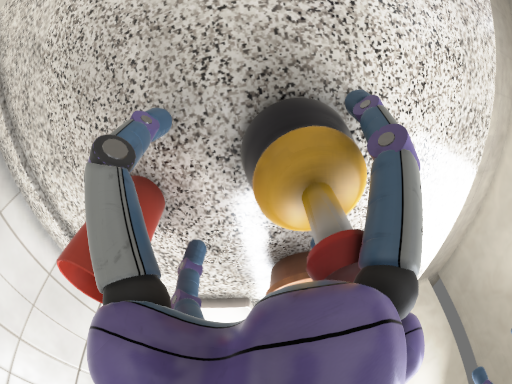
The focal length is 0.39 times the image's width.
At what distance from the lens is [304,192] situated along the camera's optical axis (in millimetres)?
115

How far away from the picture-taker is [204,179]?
7.49 inches

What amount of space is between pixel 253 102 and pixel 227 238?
159 millimetres

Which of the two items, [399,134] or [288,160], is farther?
[288,160]

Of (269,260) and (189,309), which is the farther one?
(269,260)

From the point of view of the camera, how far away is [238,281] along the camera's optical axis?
0.298 m

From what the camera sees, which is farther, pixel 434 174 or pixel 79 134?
pixel 434 174

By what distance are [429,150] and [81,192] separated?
0.439 meters

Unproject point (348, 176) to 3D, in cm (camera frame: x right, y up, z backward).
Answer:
(5.5, 0.9, -11.1)

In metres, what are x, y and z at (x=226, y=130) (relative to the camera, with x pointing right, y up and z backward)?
(-0.025, 0.052, -0.163)

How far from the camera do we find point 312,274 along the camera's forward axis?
0.076 metres

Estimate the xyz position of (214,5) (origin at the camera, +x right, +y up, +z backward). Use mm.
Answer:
(-31, 140, -102)

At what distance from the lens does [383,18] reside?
9.9cm

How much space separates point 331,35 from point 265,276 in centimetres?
31.0

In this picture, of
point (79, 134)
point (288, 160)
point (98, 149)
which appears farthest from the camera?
point (79, 134)

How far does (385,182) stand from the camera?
2.45 inches

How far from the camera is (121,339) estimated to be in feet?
0.094

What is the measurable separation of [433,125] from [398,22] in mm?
117

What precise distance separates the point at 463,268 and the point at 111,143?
3.892 m

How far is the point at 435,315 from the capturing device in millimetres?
1788

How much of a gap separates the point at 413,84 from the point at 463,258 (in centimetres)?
365.6

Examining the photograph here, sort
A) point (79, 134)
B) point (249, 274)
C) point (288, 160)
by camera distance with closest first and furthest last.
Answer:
point (288, 160) → point (79, 134) → point (249, 274)

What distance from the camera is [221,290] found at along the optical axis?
0.317m
